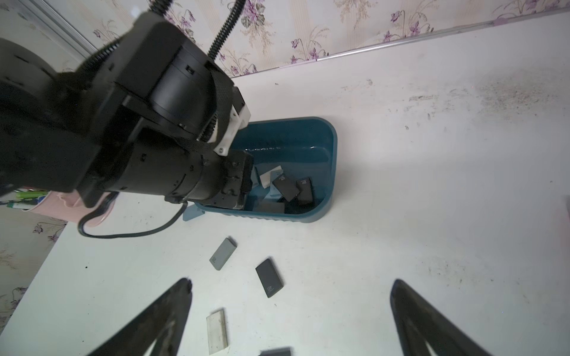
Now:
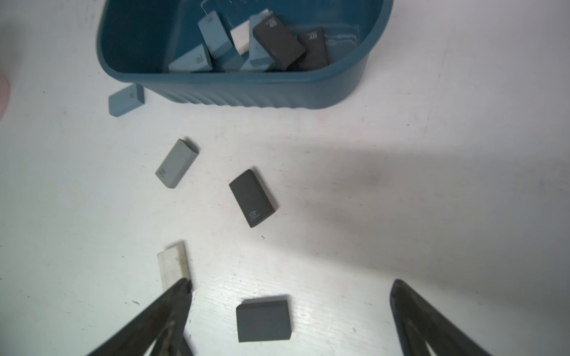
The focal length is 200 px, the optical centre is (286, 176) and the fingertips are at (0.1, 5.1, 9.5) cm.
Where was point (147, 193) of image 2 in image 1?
[202, 274]
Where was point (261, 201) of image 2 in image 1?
[275, 280]
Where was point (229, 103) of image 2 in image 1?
[257, 218]
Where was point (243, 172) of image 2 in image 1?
[264, 260]
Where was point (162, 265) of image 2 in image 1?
[209, 325]
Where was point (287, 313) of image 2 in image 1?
out of view
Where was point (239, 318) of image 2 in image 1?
out of view
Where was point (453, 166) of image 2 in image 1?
[383, 258]
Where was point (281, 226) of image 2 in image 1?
[287, 297]
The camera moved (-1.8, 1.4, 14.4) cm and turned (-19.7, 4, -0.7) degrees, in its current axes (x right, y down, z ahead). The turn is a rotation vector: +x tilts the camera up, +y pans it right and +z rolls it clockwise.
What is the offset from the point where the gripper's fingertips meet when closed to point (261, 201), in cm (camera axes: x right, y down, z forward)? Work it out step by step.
Same point in image 1: (275, 280)
Lens distortion: small
Corrected for the turn = (275, 280) rotated by (19.7, -4, 0.7) degrees = (262, 203)
Shift in y = 203 - 201 = 2 px, too small to triangulate
Estimated depth ~ 17.9 cm
Right of the camera = (x - centre x) * depth / focal length = (261 - 286) * 17.9 / 200 = -2.2 cm
Down from the camera = (y - centre y) * depth / focal length = (201 - 176) * 17.9 / 200 = 2.2 cm
Offset = (right, down, depth) - fingertips = (-2.2, 2.2, 17.9) - (0.1, 5.1, 9.5) = (-2.3, -2.9, 8.4) cm
If I closed now, would that point be between the fingertips? no
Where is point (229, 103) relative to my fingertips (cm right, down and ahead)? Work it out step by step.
Same point in image 1: (257, 218)
Lens distortion: small, but non-square pixels can throw off triangulation
Estimated depth ~ 20.0 cm
Right of the camera ~ -5.7 cm
Down from the camera ~ -6.9 cm
Offset = (right, down, depth) - fingertips = (-5.7, -6.9, 20.0) - (0.1, 5.1, 9.5) = (-5.8, -12.0, 10.5) cm
If I closed now, would that point be between the fingertips? no
